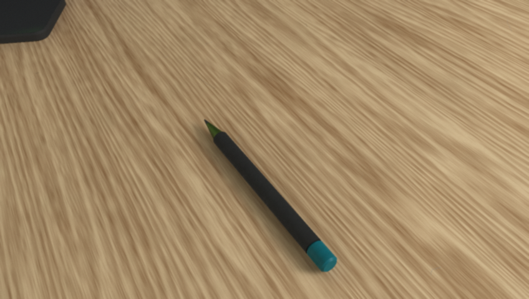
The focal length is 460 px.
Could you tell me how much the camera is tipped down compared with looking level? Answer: Approximately 44°.
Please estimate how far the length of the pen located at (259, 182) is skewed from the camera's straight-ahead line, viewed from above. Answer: Approximately 29°.
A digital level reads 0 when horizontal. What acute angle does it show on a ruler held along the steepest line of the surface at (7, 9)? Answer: Approximately 0°.
